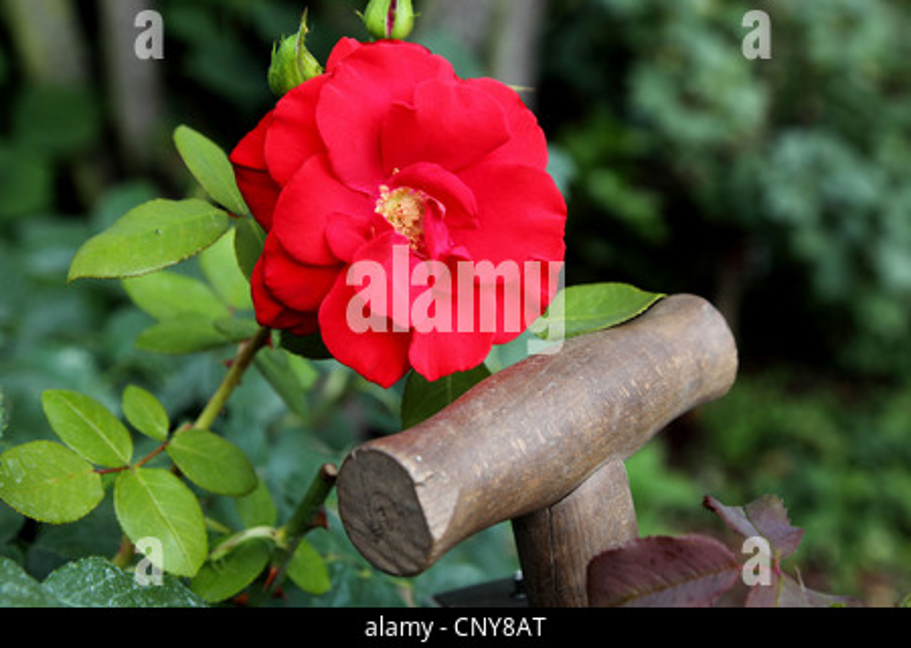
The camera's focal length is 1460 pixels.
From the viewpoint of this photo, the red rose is 13.9 inches away.
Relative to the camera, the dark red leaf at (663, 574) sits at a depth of 13.5 inches.
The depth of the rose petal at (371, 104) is 13.8 inches.
